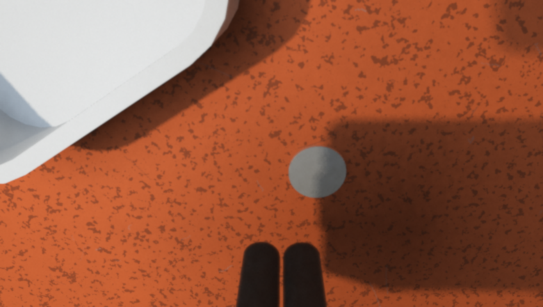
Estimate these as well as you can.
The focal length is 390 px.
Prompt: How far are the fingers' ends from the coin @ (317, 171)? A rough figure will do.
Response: roughly 6 cm

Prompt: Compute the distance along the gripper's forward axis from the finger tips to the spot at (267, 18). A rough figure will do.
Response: That'd be 6 cm.

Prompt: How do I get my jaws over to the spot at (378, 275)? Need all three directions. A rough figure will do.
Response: 4 cm right, 6 cm down and 6 cm forward to reach the spot at (378, 275).

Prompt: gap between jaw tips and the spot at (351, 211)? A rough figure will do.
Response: 7 cm in a straight line.

